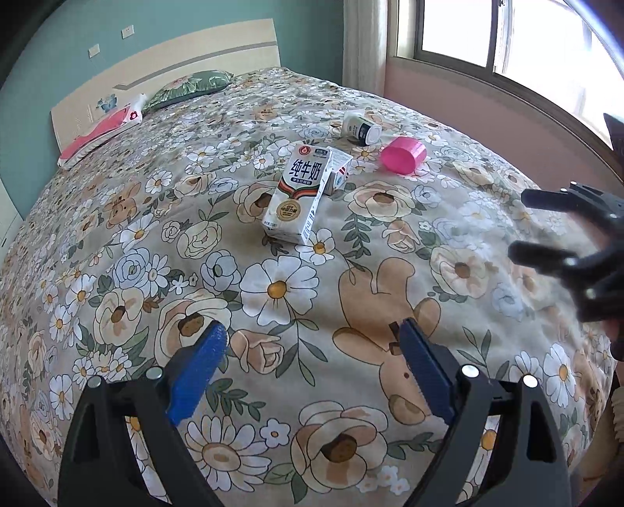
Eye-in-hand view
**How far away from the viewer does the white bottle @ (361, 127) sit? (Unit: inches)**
15.9 in

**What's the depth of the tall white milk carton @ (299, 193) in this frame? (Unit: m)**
0.257 m

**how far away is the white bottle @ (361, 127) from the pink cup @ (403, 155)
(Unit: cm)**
12.4 cm

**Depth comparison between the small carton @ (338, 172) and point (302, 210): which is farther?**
The small carton @ (338, 172)

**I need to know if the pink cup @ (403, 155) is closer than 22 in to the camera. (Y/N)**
Y

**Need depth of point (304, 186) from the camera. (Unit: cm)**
26.0 cm

